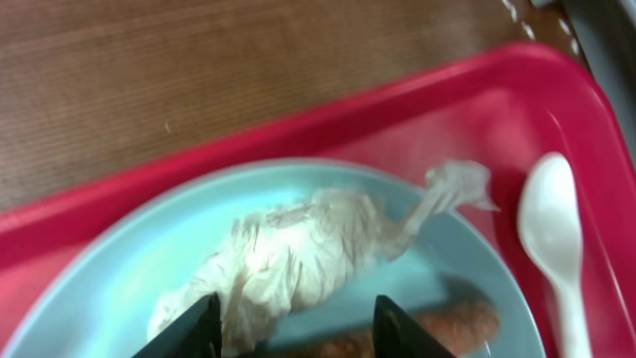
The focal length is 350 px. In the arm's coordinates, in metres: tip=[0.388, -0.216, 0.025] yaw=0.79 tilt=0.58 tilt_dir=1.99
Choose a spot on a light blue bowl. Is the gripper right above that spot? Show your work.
Light blue bowl: pixel (80, 333)
Spot straight below the gripper: (286, 303)
Error right in the image ≈ -0.060 m
Error up in the image ≈ -0.009 m
Image right, in the arm's axes = (cos(yaw), sin(yaw)) = (cos(0.79), sin(0.79)) = (0.704, 0.710)
Image up, in the arm's axes = (-sin(yaw), cos(yaw)) = (-0.710, 0.704)
Move = error right * image right + error up * image up = -0.060 * (0.704, 0.710) + (-0.009) * (-0.710, 0.704) = (-0.036, -0.049) m
Goal = tip + move = (0.388, -0.216) + (-0.036, -0.049) = (0.352, -0.265) m
Length of the move = sqrt((-0.036)^2 + (-0.049)^2) = 0.061 m
Lined up (within 0.02 m)? 0.061 >= 0.02, so no
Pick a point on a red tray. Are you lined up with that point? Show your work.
Red tray: pixel (508, 106)
Spot straight below the gripper: (286, 303)
Error right in the image ≈ 0.106 m
Error up in the image ≈ 0.079 m
Image right, in the arm's axes = (cos(yaw), sin(yaw)) = (cos(0.79), sin(0.79)) = (0.704, 0.710)
Image up, in the arm's axes = (-sin(yaw), cos(yaw)) = (-0.710, 0.704)
Move = error right * image right + error up * image up = 0.106 * (0.704, 0.710) + 0.079 * (-0.710, 0.704) = (0.019, 0.131) m
Goal = tip + move = (0.388, -0.216) + (0.019, 0.131) = (0.407, -0.085) m
Length of the move = sqrt(0.019^2 + 0.131^2) = 0.132 m
Lined up (within 0.02 m)? 0.132 >= 0.02, so no
